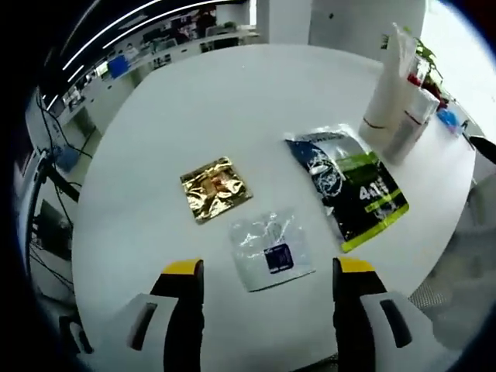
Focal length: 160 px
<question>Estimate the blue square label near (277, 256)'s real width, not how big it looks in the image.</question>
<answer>0.021 metres</answer>
